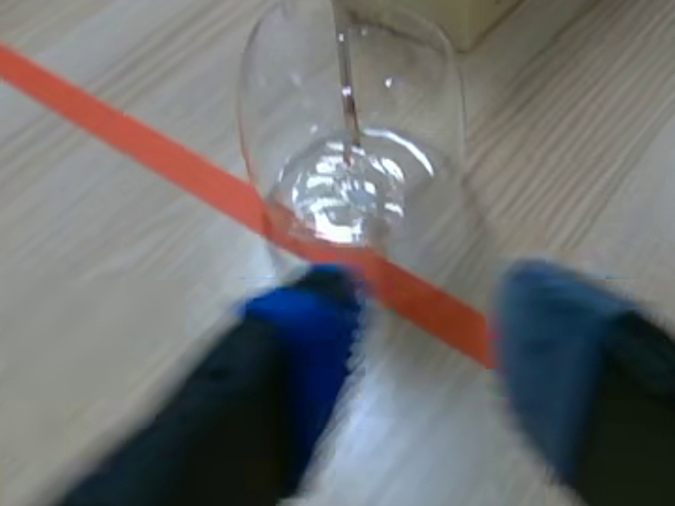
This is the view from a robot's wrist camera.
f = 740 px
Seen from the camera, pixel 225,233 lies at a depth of 33cm.
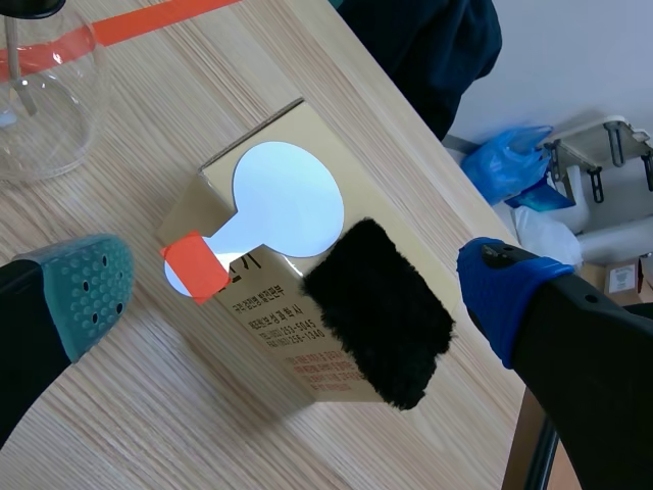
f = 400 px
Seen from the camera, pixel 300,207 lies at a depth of 22cm.
